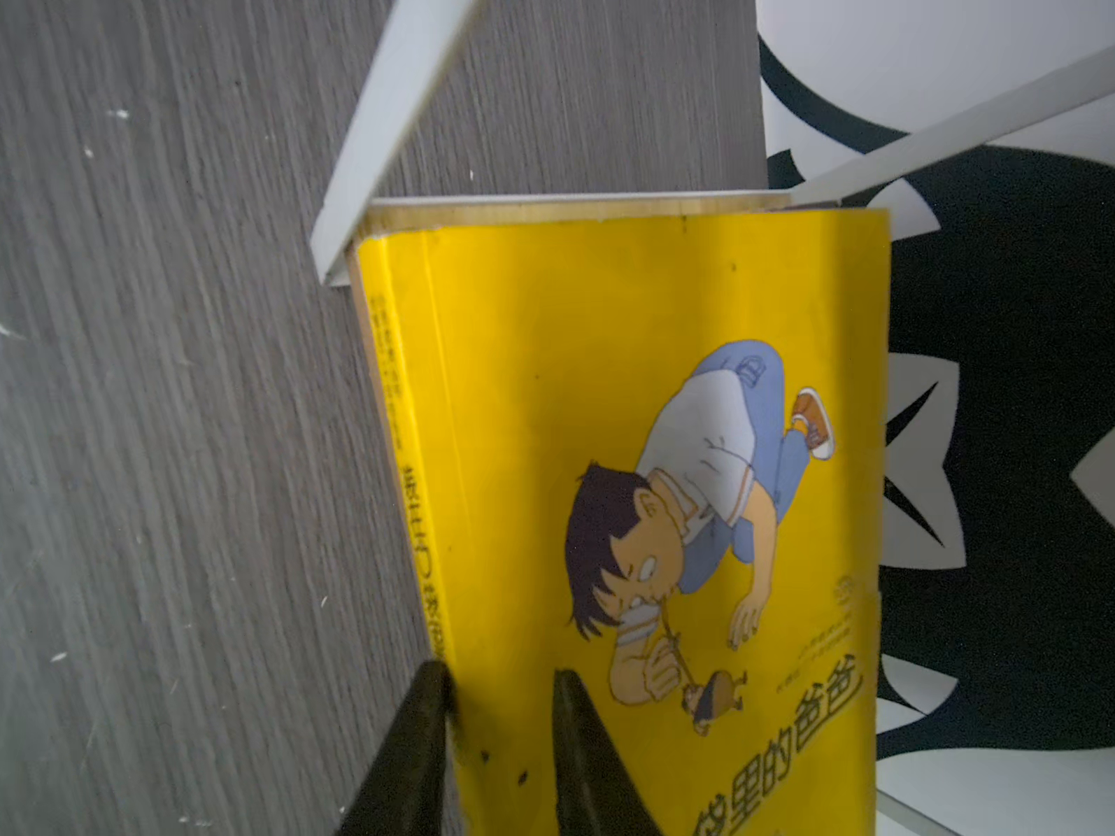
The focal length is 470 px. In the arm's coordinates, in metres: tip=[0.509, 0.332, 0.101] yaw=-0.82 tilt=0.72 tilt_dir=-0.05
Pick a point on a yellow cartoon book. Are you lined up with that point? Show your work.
Yellow cartoon book: pixel (631, 377)
Going straight down, the gripper lands at: (506, 694)
Gap right in the picture ~ 0.028 m
Gap up in the picture ~ 0.060 m
Picture right, in the arm's axes = (cos(yaw), sin(yaw)) = (cos(-0.82), sin(-0.82)) = (0.682, -0.731)
Picture up, in the arm's axes = (-sin(yaw), cos(yaw)) = (0.731, 0.682)
Move = gap right * picture right + gap up * picture up = 0.028 * (0.682, -0.731) + 0.060 * (0.731, 0.682) = (0.063, 0.020) m
Target = tip + move = (0.509, 0.332) + (0.063, 0.020) = (0.572, 0.352) m
Length of the move = sqrt(0.063**2 + 0.020**2) = 0.066 m
Lined up (within 0.02 m)? 0.066 >= 0.02, so no
